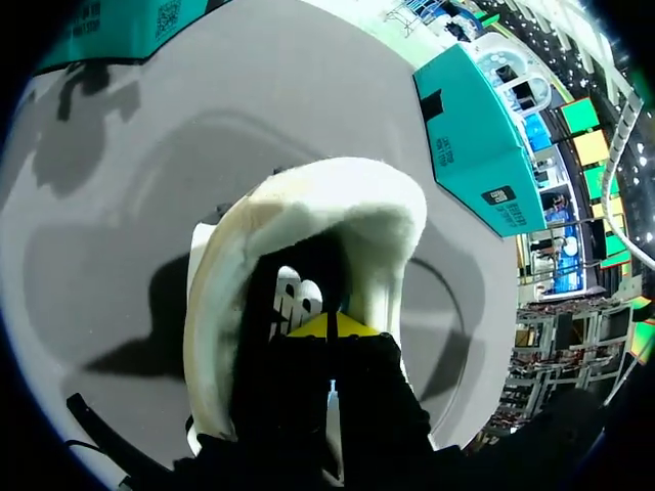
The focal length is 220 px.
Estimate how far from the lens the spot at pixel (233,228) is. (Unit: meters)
0.065 m
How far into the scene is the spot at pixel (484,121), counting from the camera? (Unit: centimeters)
21.2 cm
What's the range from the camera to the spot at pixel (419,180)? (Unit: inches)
10.3 in
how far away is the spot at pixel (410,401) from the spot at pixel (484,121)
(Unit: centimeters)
32.2 cm
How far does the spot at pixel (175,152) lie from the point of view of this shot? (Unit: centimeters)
12.0 cm
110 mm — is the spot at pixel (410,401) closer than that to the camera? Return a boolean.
true
